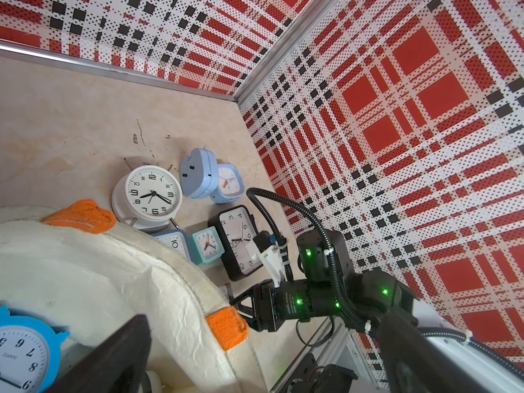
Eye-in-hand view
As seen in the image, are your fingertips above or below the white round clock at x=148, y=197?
In the image, the fingertips are below the white round clock at x=148, y=197.

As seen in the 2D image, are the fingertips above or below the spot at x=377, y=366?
The fingertips appear above the spot at x=377, y=366 in the 2D image.

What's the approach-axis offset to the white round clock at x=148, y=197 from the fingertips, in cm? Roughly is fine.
Around 32 cm to go.

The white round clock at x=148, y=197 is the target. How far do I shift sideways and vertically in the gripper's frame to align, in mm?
You'd move 210 mm left and 115 mm down.

